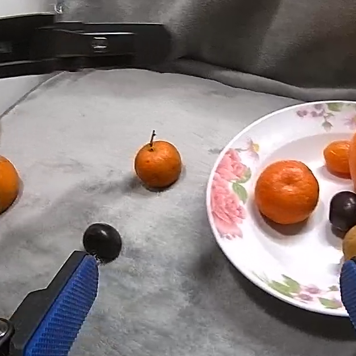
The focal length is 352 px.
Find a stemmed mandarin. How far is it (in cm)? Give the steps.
Position in the image: (157, 164)
Endpoints: (142, 184), (173, 145)
Size in the image = sqrt((173 - 142)^2 + (184 - 145)^2) = 50 px
Real size: about 3.8 cm
Depth = focal length * real size / size in the image = 352 * 3.8 / 50 = 26.8 cm
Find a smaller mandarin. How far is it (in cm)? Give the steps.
Position in the image: (339, 158)
Endpoints: (337, 140), (337, 176)
Size in the image = 176 - 140 = 36 px
Real size: about 2.6 cm
Depth = focal length * real size / size in the image = 352 * 2.6 / 36 = 25.4 cm
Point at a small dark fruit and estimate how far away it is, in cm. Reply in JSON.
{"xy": [102, 242], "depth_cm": 22.0}
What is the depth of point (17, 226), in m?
0.263
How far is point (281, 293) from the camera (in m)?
0.157
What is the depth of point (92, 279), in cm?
10.8
